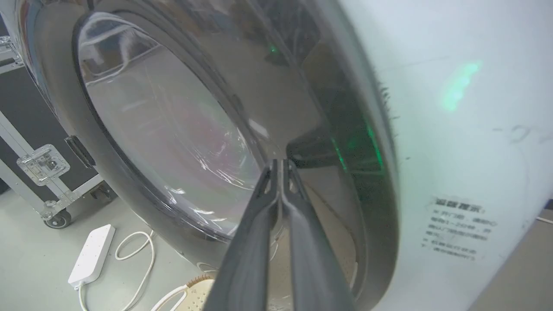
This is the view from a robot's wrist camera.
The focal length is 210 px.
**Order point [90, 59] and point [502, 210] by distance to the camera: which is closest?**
point [502, 210]

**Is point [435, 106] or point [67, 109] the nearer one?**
point [435, 106]

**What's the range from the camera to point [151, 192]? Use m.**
0.364 m

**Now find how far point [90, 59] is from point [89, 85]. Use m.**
0.052 m

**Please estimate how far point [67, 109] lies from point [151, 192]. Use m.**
0.171 m

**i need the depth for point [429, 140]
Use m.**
0.098 m

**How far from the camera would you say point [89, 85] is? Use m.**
0.272 m

